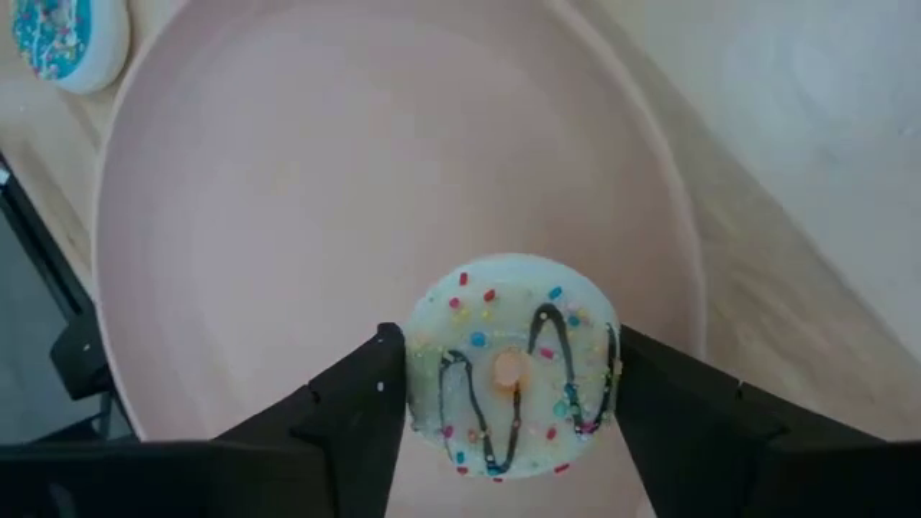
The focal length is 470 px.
Looking at the picture, what's the actual width of the white donut?
[a] 13.9 cm
[b] 7.8 cm
[c] 4.4 cm
[d] 24.9 cm
[c] 4.4 cm

How far does the white donut near x=432, y=389 sit from the pink plate near x=360, y=171?
[a] 24.7 cm
[b] 6.7 cm
[c] 3.5 cm
[d] 12.9 cm
[b] 6.7 cm

